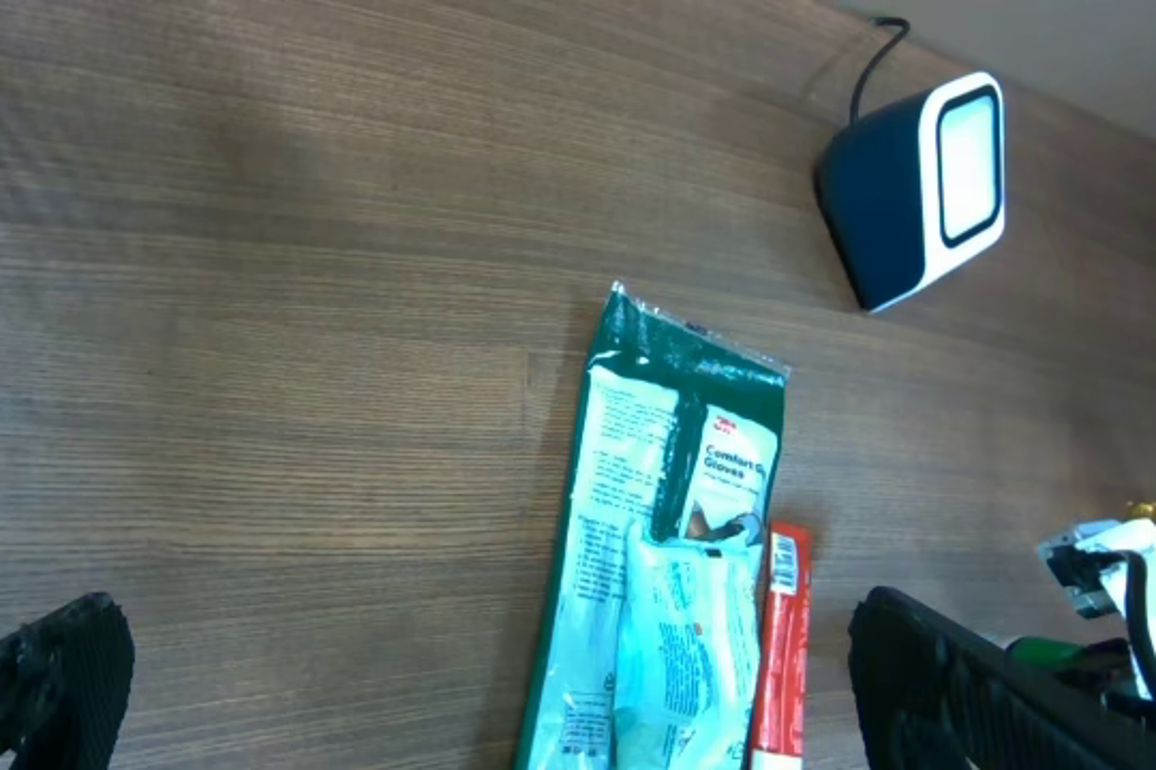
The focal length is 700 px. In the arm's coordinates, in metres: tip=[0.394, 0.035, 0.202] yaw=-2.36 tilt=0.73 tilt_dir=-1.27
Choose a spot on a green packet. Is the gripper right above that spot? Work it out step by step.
Green packet: at (683, 394)
Spot straight below the gripper: (292, 551)
Offset right in the image ≈ 0.197 m
Offset up in the image ≈ 0.081 m
Image right, in the arm's axes = (cos(yaw), sin(yaw)) = (cos(-2.36), sin(-2.36)) = (-0.710, -0.704)
Image up, in the arm's axes = (-sin(yaw), cos(yaw)) = (0.704, -0.710)
Move = offset right · image right + offset up · image up = 0.197 · (-0.710, -0.704) + 0.081 · (0.704, -0.710) = (-0.083, -0.196) m
New position = tip + move = (0.394, 0.035) + (-0.083, -0.196) = (0.311, -0.161) m
Length of the move = √((-0.083)² + (-0.196)²) = 0.213 m
Lined up (within 0.02 m)? 0.213 ≥ 0.02, so no
